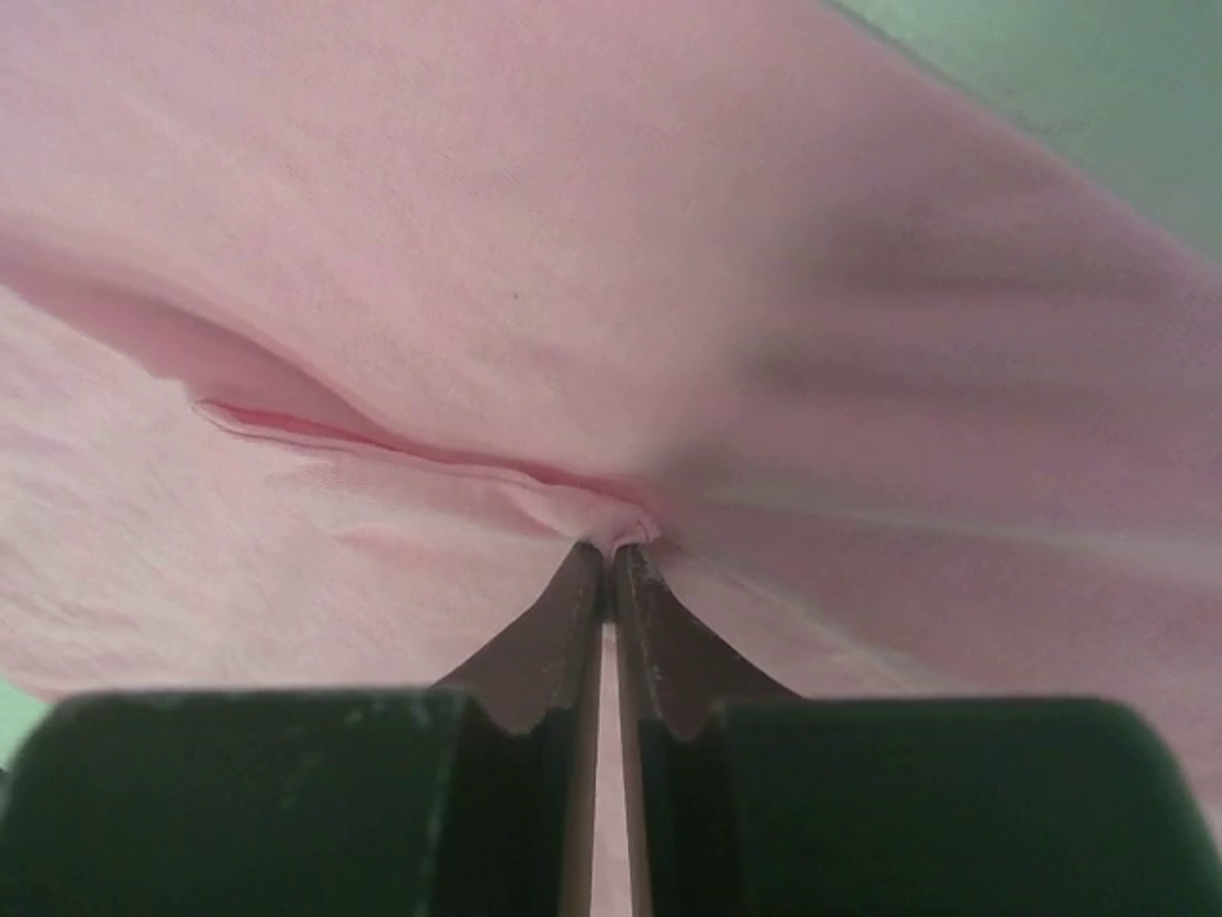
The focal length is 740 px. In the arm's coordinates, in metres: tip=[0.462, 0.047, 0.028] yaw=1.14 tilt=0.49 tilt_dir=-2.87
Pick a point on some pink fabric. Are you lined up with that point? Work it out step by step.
Pink fabric: pixel (401, 297)
Going straight down, the gripper lands at: (612, 532)
Offset right in the picture ~ -0.044 m
Offset up in the picture ~ 0.046 m
Picture right, in the arm's axes = (cos(yaw), sin(yaw)) = (cos(1.14), sin(1.14)) = (0.418, 0.909)
Picture up, in the arm's axes = (-sin(yaw), cos(yaw)) = (-0.909, 0.418)
Move = offset right * picture right + offset up * picture up = -0.044 * (0.418, 0.909) + 0.046 * (-0.909, 0.418) = (-0.060, -0.021) m
Target = tip + move = (0.462, 0.047) + (-0.060, -0.021) = (0.402, 0.026) m
Length of the move = sqrt((-0.060)**2 + (-0.021)**2) = 0.064 m
Lined up (within 0.02 m)? 0.064 >= 0.02, so no
